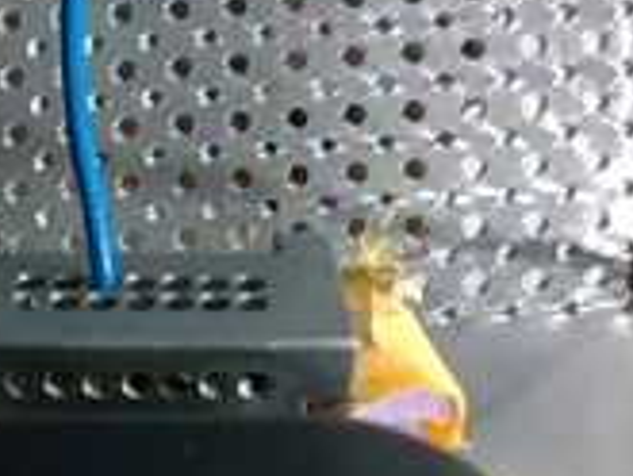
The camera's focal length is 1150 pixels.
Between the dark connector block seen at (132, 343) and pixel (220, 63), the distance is 0.299 m.
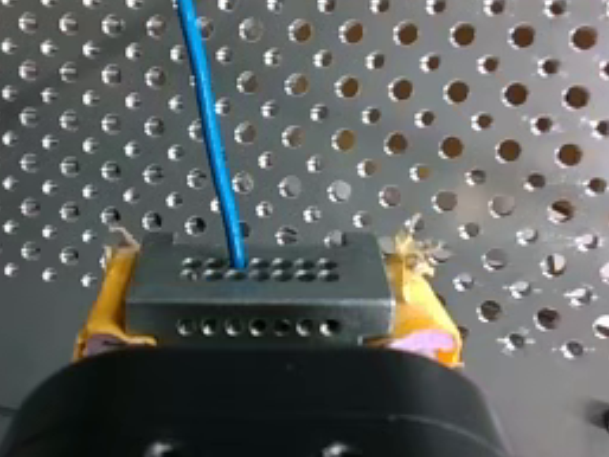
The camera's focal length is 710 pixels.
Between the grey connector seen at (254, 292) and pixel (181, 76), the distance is 0.192 m.
